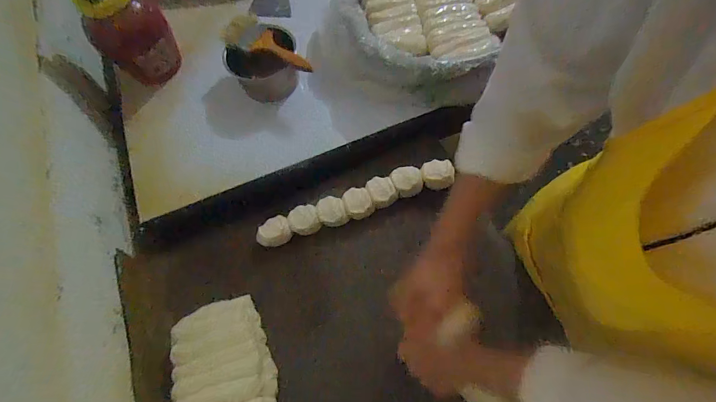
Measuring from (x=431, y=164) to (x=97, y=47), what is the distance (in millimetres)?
640

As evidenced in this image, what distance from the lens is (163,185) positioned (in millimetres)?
759

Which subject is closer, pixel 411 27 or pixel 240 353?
pixel 240 353

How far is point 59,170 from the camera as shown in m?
0.623

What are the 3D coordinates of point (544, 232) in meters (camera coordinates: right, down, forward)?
(0.264, 0.045, 0.522)

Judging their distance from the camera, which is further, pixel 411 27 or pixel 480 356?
pixel 411 27

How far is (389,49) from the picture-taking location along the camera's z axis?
638mm

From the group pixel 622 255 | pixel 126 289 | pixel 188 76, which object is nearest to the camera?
pixel 622 255

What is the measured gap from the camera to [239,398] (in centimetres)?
50.4

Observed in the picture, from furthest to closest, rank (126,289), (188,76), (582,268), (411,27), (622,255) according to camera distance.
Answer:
(188,76) → (411,27) → (126,289) → (582,268) → (622,255)

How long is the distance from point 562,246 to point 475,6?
1.550ft

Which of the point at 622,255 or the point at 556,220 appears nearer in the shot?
the point at 622,255

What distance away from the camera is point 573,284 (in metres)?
0.470

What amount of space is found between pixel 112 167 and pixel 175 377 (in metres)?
0.409

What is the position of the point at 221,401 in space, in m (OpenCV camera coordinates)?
(-0.186, 0.273, 0.502)

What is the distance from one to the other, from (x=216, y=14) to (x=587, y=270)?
2.913ft

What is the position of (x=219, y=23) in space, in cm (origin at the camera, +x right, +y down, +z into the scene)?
(-32.6, -41.8, 87.1)

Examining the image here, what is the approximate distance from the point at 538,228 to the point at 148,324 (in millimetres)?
607

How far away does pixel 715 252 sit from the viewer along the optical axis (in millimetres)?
210

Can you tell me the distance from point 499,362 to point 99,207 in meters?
0.721

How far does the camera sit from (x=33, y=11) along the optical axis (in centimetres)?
69.9

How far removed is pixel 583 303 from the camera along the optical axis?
454mm

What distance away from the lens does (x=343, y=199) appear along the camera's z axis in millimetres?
642
